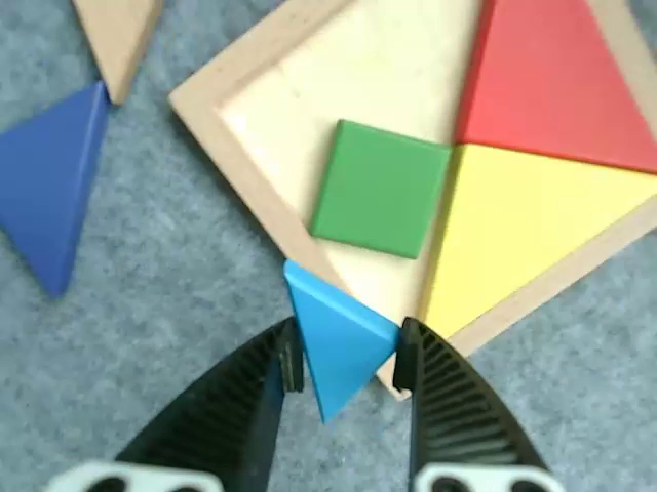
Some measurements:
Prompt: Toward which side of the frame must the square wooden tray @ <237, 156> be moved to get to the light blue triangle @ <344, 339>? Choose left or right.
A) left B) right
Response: B

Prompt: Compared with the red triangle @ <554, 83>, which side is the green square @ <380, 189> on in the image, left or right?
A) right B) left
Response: B

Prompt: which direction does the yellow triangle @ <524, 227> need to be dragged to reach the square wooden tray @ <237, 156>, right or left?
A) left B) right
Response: A

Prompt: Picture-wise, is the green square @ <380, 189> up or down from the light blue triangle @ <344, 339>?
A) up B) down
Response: A

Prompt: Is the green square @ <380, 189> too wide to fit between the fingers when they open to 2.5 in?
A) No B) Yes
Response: A

